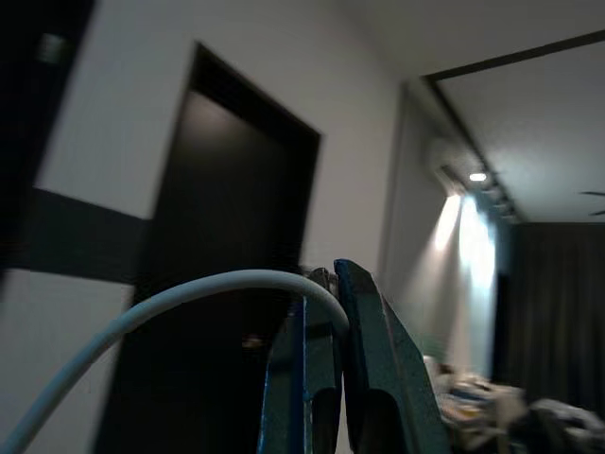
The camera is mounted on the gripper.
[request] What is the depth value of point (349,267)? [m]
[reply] 0.091 m
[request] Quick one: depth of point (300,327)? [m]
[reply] 0.071 m
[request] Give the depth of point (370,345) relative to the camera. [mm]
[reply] 72 mm
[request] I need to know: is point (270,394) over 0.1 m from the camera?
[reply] No
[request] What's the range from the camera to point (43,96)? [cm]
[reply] 86.3 cm
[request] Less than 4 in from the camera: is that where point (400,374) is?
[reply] Yes
